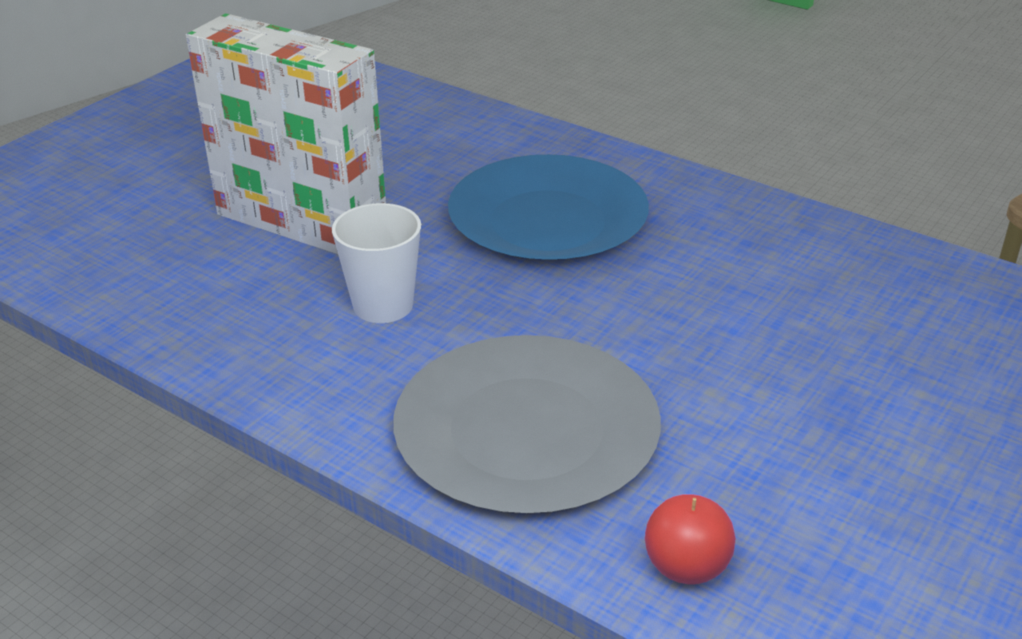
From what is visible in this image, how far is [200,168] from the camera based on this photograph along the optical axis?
53.56 inches

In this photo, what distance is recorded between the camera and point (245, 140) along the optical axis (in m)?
1.196

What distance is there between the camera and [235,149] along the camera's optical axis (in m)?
1.212

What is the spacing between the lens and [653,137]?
315.1cm

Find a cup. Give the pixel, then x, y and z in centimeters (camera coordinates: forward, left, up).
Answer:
[379, 269], at (108.0, 11.7, 4.4)

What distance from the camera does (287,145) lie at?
1.170 meters

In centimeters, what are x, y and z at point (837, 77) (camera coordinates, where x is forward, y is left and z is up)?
(342.7, -92.2, 68.1)

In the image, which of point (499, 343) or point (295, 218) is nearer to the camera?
point (499, 343)

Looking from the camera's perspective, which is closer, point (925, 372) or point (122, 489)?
point (925, 372)

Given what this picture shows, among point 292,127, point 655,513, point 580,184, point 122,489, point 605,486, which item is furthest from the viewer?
point 122,489

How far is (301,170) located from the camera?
117.9cm

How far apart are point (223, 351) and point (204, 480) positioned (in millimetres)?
1119

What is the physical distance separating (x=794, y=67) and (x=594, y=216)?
7.916ft

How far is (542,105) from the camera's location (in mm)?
3300

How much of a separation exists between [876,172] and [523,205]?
194.6 centimetres

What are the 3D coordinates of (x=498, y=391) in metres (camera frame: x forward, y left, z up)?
(1.039, 0.011, -0.062)

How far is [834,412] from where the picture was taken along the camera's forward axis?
3.351 ft

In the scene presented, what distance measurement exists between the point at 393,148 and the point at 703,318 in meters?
0.456
